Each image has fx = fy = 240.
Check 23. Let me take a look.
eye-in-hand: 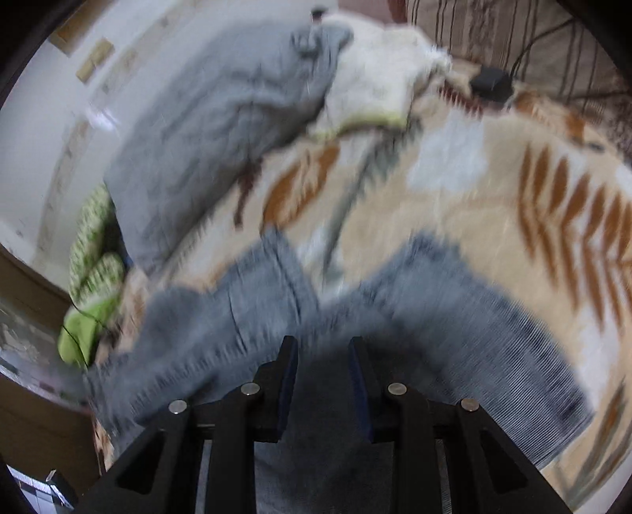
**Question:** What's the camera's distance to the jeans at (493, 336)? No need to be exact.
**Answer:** roughly 11 cm

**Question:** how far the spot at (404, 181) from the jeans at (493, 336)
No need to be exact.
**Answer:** roughly 16 cm

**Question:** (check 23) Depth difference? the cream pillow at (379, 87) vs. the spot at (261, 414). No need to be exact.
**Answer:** roughly 16 cm

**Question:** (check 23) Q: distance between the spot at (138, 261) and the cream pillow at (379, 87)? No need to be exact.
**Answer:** roughly 57 cm

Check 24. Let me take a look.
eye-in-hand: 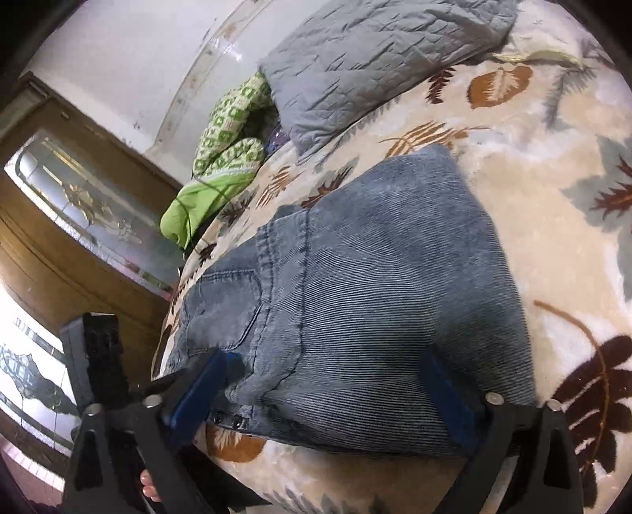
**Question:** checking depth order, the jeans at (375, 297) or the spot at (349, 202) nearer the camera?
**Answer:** the jeans at (375, 297)

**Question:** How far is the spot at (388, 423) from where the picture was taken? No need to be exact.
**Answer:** roughly 9 cm

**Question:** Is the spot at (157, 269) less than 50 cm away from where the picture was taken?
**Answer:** no

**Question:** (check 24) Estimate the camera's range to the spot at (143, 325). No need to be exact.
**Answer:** roughly 86 cm

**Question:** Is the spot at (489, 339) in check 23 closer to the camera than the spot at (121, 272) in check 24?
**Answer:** yes

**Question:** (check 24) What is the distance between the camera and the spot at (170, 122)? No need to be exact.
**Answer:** roughly 87 cm

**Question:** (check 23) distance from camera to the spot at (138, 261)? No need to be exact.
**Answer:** roughly 44 cm

